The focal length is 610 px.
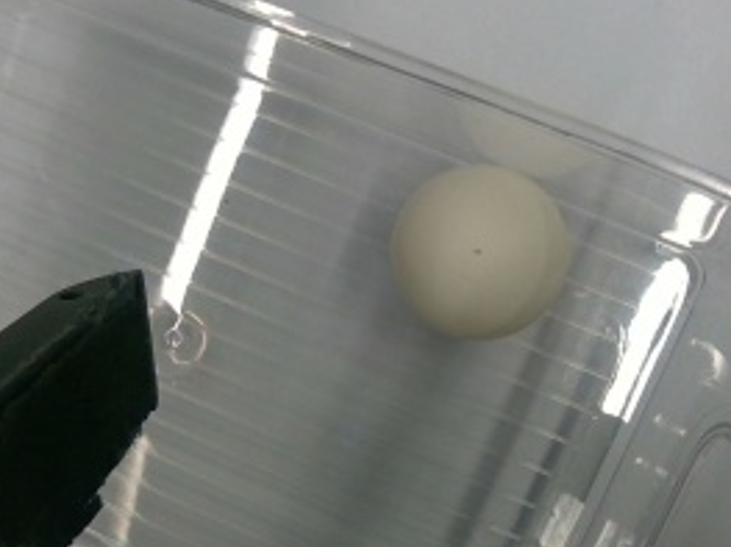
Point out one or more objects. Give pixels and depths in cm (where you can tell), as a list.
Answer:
- clear plastic box [15,129]
- white ball [482,251]: 13.2 cm

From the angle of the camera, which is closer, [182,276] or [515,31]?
[515,31]

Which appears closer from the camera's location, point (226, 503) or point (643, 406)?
point (643, 406)

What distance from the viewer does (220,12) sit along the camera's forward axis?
17.0 cm

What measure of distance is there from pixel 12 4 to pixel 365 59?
105 mm

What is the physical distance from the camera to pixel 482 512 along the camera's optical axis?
18.1 cm

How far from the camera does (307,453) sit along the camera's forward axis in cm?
18.5

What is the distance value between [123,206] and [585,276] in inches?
5.33

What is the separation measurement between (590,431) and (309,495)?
0.086 m

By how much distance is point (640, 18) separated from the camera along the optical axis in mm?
155

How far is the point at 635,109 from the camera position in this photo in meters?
0.158

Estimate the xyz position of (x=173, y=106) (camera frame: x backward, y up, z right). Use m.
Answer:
(-0.175, 0.048, -0.055)

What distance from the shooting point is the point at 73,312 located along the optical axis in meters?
0.073

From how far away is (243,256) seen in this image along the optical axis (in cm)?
17.9

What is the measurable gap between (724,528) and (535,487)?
0.056 m

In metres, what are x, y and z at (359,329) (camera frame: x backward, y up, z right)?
(-0.177, -0.016, -0.001)

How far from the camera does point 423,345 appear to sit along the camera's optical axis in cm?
17.5
